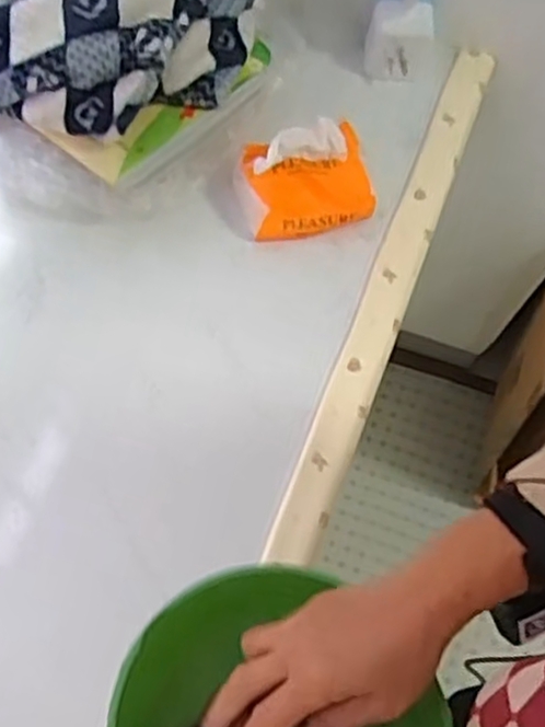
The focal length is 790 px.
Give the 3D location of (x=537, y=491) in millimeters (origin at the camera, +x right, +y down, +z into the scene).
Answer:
(127, 63, 397)

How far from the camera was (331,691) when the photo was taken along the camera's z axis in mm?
398

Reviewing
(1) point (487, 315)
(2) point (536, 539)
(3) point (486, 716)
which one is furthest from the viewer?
(1) point (487, 315)

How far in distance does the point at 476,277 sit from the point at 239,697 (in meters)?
0.80

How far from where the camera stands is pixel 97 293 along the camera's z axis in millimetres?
694

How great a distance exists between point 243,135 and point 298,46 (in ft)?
0.43

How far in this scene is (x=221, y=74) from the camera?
71.8 cm

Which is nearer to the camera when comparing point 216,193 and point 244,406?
point 244,406

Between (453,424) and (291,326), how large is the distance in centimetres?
67.5

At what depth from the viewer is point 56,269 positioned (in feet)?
2.28

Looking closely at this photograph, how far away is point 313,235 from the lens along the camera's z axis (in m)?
0.75

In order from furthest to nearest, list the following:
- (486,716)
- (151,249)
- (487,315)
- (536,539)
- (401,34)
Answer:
(487,315)
(401,34)
(151,249)
(486,716)
(536,539)

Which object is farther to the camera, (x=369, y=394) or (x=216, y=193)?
(x=216, y=193)

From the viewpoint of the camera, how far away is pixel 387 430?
4.212ft

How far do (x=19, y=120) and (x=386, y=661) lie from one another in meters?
0.57

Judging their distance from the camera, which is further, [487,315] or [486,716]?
[487,315]

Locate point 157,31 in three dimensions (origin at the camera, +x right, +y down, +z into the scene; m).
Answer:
(-0.098, -0.274, 0.677)

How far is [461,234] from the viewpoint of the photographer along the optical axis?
1.06 meters

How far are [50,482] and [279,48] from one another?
48.3cm

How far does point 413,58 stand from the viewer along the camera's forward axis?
817 mm

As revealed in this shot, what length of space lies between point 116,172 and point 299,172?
163 mm

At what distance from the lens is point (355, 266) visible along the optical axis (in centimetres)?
73.5

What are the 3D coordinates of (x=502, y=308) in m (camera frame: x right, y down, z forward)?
(0.322, -0.075, 1.181)
